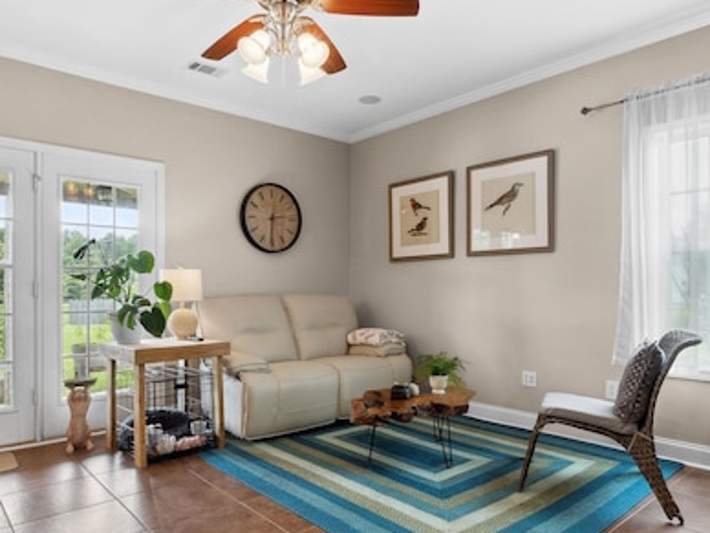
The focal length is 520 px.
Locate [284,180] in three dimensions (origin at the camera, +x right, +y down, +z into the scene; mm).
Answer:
(-675, -806, 5022)

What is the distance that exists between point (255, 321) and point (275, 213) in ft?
3.67

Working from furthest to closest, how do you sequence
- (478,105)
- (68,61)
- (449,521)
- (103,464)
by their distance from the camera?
(478,105) → (68,61) → (103,464) → (449,521)

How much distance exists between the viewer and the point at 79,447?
11.2 ft

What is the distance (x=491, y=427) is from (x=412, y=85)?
2.75 metres

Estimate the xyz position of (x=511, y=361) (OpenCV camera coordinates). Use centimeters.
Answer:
(122, 75, 408)

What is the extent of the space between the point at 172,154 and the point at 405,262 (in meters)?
2.24

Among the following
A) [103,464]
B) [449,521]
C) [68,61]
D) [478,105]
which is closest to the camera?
[449,521]

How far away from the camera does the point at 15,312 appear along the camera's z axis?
3.49 metres

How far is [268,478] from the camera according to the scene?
9.52 feet

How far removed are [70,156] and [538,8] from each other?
10.6 feet

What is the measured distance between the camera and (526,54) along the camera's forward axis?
3750 mm

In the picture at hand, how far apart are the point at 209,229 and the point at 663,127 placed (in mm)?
3397

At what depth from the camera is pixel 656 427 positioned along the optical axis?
330cm

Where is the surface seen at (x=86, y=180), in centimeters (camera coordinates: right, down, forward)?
(-195, -62, 383)

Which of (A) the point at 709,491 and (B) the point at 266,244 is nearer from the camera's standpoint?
(A) the point at 709,491

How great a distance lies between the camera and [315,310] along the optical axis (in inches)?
187

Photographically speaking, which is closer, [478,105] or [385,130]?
[478,105]

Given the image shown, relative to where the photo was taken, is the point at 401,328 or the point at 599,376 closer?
the point at 599,376

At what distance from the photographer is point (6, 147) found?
349 cm

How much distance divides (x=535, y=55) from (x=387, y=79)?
108 centimetres

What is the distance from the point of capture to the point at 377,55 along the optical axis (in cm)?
373

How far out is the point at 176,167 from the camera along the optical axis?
14.1ft
